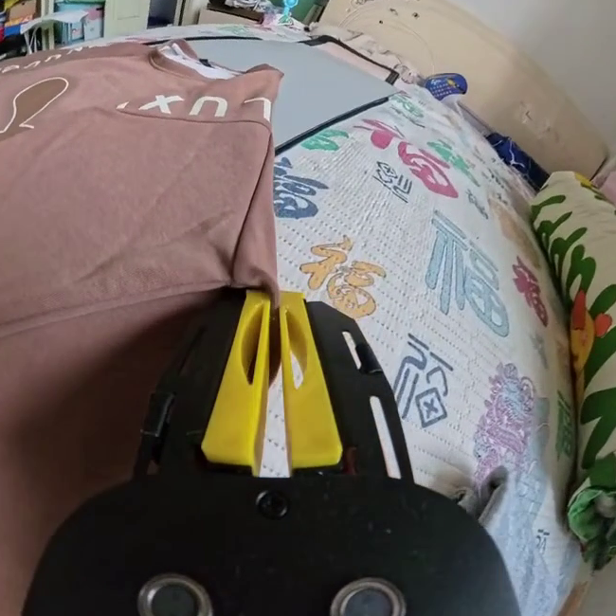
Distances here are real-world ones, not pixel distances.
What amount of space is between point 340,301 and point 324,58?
4.059 feet

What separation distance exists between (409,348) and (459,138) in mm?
1172

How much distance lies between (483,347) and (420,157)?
0.436 m

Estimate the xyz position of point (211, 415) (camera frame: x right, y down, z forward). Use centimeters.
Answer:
(-2.5, 2.9, 6.5)

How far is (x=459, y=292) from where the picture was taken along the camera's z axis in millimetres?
342

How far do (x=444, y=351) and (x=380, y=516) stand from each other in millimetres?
273

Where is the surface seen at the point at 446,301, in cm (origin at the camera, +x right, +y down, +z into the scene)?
(17.8, -0.7, 32.1)

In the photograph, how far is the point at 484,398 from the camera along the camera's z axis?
277mm

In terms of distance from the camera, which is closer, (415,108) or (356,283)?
(356,283)

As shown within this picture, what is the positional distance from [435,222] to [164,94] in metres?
0.479

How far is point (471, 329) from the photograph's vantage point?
0.320 metres

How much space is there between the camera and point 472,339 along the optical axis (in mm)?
311

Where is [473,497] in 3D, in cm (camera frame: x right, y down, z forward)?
(15.2, 16.6, 18.0)

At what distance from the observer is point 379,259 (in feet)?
0.994

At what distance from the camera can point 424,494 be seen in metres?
0.049

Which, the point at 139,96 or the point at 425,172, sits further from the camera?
the point at 425,172

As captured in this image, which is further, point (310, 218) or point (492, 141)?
point (492, 141)

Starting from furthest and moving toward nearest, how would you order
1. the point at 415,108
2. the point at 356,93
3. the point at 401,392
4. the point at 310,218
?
the point at 415,108, the point at 356,93, the point at 310,218, the point at 401,392

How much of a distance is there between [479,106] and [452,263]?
7.475 feet

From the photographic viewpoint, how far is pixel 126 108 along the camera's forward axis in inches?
9.64

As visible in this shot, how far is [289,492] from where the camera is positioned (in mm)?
48

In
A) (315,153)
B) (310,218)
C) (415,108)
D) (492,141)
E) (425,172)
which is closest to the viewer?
(310,218)

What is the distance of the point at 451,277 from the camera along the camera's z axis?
13.84 inches
